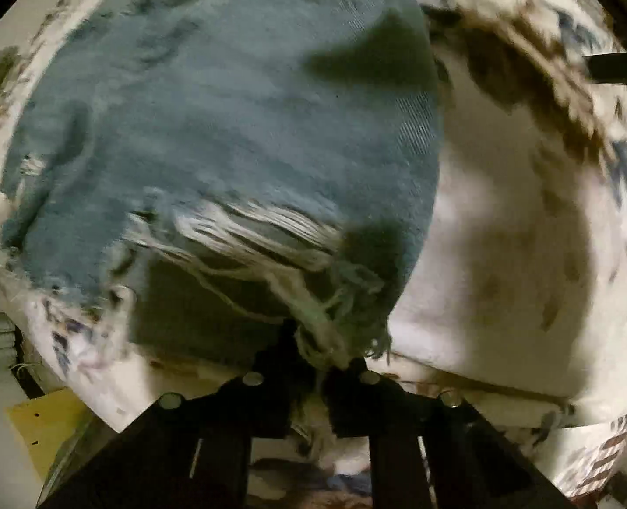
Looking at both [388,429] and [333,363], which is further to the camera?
[333,363]

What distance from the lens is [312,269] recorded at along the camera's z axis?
11.8cm

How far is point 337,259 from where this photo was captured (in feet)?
0.387

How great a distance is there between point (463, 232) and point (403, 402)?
0.095 metres

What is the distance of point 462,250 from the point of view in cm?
12.4

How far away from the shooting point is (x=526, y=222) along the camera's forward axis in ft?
0.397

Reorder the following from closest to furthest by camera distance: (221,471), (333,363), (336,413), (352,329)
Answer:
(221,471)
(336,413)
(333,363)
(352,329)

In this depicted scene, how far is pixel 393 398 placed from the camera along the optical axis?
6.8cm

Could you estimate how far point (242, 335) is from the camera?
125 millimetres

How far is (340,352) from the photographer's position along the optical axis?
9.6cm

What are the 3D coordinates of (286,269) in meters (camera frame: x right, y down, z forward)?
(-0.012, 0.007, 0.118)

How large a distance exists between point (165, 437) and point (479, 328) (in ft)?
0.485

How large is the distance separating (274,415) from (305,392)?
32mm

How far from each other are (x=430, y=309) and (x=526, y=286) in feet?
0.215

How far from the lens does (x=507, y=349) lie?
0.120 m

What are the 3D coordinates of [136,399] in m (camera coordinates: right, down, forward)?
(-0.125, 0.104, 0.139)

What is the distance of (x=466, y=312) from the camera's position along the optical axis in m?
0.123

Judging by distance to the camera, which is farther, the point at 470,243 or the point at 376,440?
the point at 470,243

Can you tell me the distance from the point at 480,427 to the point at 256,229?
11.5cm

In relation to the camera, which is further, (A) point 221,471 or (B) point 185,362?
(B) point 185,362

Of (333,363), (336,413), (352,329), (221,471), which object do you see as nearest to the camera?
(221,471)

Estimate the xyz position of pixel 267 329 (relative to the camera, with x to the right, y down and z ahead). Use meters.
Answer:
(-0.022, 0.036, 0.124)

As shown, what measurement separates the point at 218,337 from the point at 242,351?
0.014 metres
